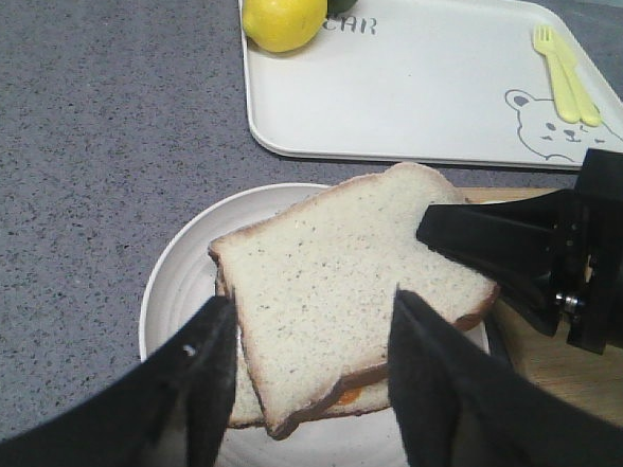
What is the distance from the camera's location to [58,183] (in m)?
0.347

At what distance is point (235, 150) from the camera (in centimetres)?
39.6

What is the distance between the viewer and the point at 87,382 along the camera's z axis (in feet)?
0.916

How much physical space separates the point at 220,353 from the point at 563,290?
0.604 ft

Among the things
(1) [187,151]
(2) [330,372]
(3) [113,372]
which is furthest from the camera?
(1) [187,151]

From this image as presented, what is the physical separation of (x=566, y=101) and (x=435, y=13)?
173mm

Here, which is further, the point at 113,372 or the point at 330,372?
the point at 113,372

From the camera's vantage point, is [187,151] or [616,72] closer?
[187,151]

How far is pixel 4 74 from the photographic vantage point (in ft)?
1.291

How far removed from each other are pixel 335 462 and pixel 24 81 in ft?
1.145

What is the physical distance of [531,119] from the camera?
0.495 m

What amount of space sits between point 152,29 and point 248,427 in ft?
1.173

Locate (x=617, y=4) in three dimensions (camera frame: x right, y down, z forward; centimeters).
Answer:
(43.2, -32.4, 72.4)

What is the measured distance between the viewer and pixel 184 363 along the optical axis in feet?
0.280

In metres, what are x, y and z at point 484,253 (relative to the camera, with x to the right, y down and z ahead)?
(0.084, 0.010, 0.253)

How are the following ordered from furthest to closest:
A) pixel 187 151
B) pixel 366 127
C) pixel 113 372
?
pixel 366 127, pixel 187 151, pixel 113 372

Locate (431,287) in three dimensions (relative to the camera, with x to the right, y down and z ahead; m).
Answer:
(0.061, 0.027, 0.264)

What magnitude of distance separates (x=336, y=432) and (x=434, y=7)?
1.590 feet

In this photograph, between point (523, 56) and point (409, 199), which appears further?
point (523, 56)

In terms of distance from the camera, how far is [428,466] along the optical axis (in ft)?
0.315

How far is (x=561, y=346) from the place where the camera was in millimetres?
339

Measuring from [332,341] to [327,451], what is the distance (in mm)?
71

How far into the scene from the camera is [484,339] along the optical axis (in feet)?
1.032
